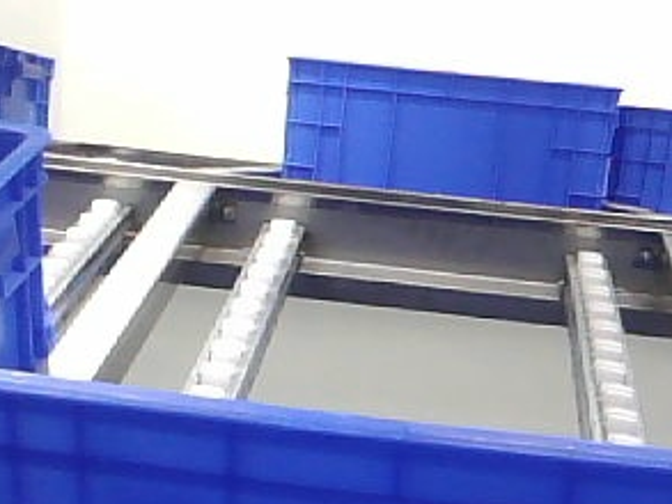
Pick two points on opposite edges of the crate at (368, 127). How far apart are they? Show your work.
True size ≈ 39.0 cm
Opposite edges: (288, 119), (608, 149)
Size in the image = √((608 - 288)² + (149 - 119)²) = 321 px
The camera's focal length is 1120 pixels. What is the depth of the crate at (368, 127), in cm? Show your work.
Distance = focal length × true size / size in the image = 1120 × 39.0 / 321 = 136.1 cm
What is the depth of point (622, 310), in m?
1.054
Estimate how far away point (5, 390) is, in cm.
45.6
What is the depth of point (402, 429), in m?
0.448
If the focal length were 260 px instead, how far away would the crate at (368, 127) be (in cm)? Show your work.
Distance = focal length × true size / size in the image = 260 × 39.0 / 321 = 31.6 cm
